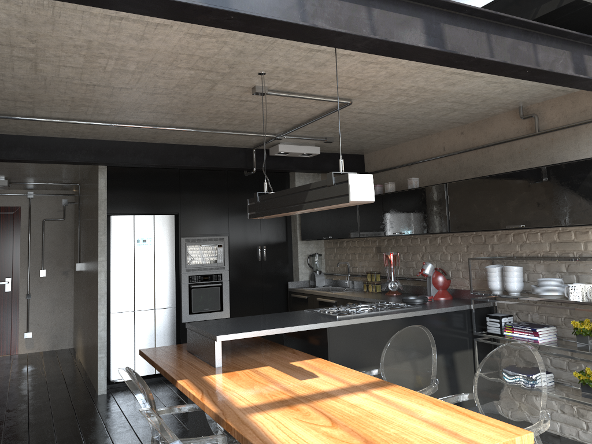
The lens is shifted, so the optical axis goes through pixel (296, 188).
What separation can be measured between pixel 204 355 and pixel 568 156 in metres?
2.91

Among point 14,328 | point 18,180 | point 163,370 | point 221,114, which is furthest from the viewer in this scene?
point 14,328

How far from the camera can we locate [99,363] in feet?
17.5

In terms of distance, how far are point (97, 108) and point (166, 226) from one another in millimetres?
2544

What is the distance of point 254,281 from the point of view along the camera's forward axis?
20.9 feet

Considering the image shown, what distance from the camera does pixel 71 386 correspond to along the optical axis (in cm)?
568

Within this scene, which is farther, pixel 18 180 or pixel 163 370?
pixel 18 180

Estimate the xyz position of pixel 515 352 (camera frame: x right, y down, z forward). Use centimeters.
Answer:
(107, 80, 250)

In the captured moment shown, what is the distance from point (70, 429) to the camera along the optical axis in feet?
14.1

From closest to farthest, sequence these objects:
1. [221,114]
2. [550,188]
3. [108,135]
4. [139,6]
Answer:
1. [139,6]
2. [550,188]
3. [221,114]
4. [108,135]

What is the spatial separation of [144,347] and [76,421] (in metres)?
1.24

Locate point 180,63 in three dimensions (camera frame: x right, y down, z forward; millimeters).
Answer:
(-634, -686, 2812)

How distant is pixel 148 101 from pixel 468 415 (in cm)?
269

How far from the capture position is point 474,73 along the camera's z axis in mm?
3180

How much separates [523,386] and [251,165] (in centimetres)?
348

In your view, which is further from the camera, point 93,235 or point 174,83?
point 93,235

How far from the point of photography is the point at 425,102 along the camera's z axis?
379 cm

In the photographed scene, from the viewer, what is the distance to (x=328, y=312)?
4.01m

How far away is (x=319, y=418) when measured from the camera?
2148mm

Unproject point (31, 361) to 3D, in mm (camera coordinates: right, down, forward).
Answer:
(-3688, 2403, 7134)

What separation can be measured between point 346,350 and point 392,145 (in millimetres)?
2565

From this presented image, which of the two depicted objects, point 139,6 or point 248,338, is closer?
point 139,6

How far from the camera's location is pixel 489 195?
3.86 metres
